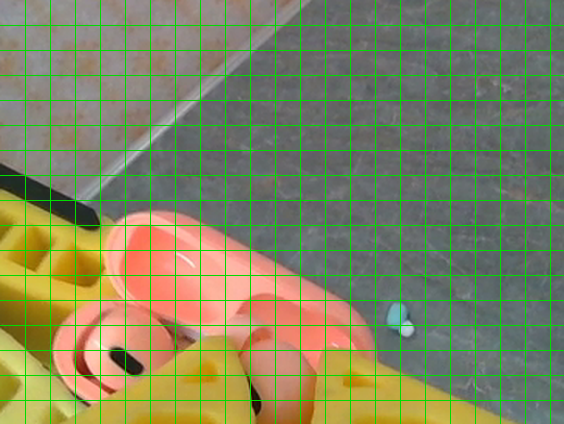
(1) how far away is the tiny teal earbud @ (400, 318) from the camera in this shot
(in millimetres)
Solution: Around 480 millimeters.
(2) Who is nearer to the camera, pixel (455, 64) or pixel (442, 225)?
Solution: Pixel (442, 225).
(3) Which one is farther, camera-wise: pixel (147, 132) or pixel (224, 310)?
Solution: Pixel (147, 132).
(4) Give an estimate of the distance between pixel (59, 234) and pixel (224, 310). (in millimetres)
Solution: Around 48 millimeters.
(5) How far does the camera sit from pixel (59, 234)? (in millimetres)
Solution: Around 143 millimeters.
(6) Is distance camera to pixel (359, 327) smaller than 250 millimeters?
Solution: Yes.
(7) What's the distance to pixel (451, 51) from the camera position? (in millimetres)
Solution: Around 623 millimeters.
